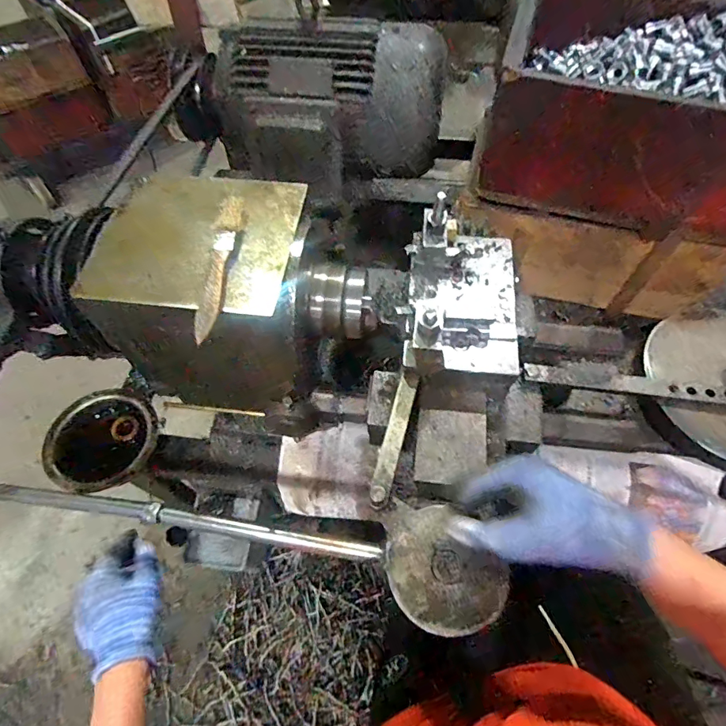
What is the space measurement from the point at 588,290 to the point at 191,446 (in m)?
0.61

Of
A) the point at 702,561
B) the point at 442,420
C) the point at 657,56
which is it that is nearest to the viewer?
the point at 702,561

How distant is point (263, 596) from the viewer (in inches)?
43.91

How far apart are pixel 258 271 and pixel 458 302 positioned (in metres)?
0.21

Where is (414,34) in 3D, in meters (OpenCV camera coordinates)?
(0.066, -0.426, 0.591)

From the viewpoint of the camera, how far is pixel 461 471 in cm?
43.2

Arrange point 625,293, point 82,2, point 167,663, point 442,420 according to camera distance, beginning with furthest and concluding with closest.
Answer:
point 82,2
point 167,663
point 625,293
point 442,420

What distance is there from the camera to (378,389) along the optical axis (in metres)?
0.50

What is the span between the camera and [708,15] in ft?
1.76

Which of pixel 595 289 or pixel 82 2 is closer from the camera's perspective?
pixel 595 289

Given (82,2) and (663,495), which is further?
(82,2)

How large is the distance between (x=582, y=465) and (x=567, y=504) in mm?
271

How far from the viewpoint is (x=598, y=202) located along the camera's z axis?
0.56 meters

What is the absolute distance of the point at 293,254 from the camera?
39.5cm

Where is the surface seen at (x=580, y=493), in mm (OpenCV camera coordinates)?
(149, 89, 311)

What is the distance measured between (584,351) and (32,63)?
2.12 metres

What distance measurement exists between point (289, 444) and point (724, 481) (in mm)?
535

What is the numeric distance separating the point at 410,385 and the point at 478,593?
0.19 metres

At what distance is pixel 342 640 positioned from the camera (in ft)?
3.36

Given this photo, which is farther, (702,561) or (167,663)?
(167,663)

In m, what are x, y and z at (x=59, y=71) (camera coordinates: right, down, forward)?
(-1.116, -1.072, 1.676)

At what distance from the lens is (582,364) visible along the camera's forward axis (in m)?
0.55

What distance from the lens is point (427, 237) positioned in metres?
0.48
